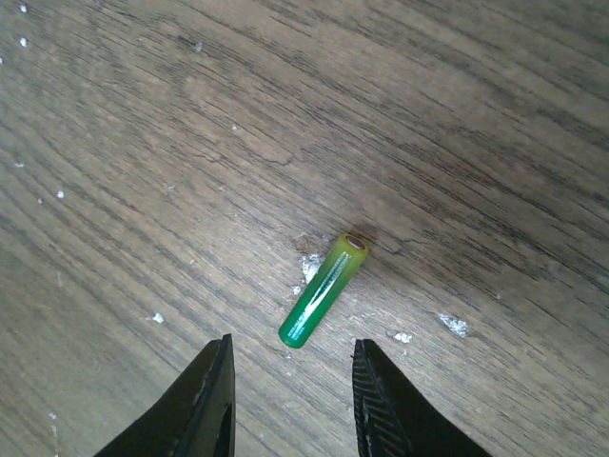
what is distance of the green battery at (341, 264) to the camera
Give it in cm. Return JSON. -> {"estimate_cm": 11.3}
What is the vertical displacement of the green battery from the gripper axis in the tool frame in cm? Return JSON. Positive means down. -> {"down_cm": -1.4}
Estimate how far the green battery sits to the left or right of the gripper tips. Give it in cm. Return JSON. Positive means left. -> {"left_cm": -1.0}
